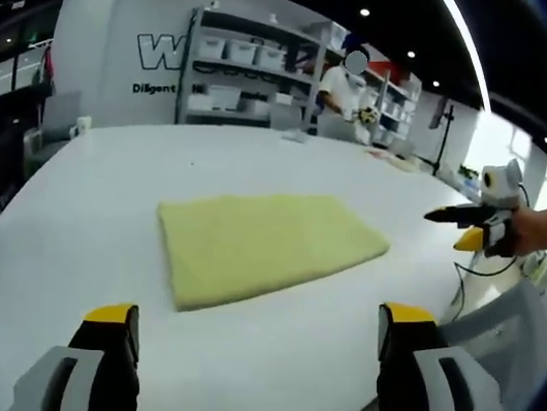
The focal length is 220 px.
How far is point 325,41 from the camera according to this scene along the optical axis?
7.038 ft

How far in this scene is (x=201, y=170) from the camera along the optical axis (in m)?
0.514

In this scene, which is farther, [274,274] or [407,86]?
[407,86]

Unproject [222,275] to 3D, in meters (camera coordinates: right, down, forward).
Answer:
(-0.061, 0.084, 0.251)

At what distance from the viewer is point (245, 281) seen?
251 millimetres

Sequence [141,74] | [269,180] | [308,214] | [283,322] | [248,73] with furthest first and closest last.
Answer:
[248,73] > [141,74] > [269,180] > [308,214] > [283,322]

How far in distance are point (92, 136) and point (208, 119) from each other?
1.986 m

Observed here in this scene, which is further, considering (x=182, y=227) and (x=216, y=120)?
(x=216, y=120)

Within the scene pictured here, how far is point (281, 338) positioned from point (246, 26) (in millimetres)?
2799

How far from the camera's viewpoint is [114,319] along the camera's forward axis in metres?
0.070

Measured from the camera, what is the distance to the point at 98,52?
1.286 meters

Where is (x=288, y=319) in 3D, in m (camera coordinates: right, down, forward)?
(0.018, 0.124, 0.216)

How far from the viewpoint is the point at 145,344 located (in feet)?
0.482

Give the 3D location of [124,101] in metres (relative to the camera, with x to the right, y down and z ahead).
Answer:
(-1.718, -1.240, 1.920)

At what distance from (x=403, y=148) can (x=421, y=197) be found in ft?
8.362

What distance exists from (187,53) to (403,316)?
2.841 metres

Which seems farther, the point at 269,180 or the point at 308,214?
the point at 269,180

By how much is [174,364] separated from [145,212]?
25.7 centimetres

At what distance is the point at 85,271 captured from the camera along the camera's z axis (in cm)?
18.5

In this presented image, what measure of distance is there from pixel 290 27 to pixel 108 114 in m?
2.728

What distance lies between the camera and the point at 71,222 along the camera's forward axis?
0.795ft

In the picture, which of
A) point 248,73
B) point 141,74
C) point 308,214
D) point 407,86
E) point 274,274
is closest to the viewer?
point 274,274

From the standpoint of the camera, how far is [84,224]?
0.819 ft
